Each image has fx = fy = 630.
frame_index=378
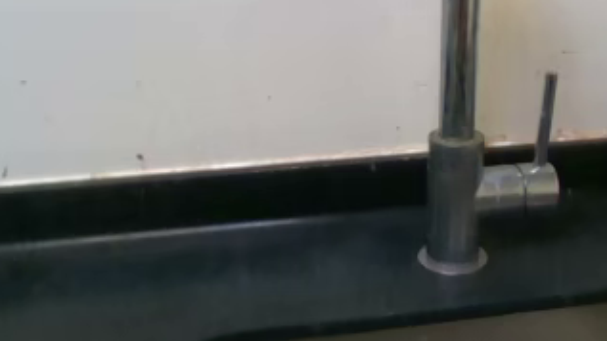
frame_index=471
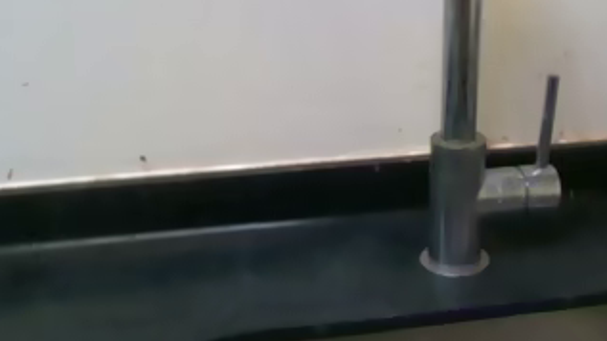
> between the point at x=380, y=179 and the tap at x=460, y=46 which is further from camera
point at x=380, y=179
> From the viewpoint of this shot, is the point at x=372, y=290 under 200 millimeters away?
nope
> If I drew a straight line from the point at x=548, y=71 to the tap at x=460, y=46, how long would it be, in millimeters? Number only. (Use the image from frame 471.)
169
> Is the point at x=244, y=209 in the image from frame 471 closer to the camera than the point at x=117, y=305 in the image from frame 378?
nope
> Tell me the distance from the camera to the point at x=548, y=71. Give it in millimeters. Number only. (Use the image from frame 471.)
490
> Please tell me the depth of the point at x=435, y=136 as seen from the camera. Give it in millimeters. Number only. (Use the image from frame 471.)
401
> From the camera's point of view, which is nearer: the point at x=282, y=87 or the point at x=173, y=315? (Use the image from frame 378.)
point at x=173, y=315
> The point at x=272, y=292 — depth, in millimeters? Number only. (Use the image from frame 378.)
413
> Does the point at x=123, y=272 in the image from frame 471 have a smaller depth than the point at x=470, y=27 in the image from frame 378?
nope
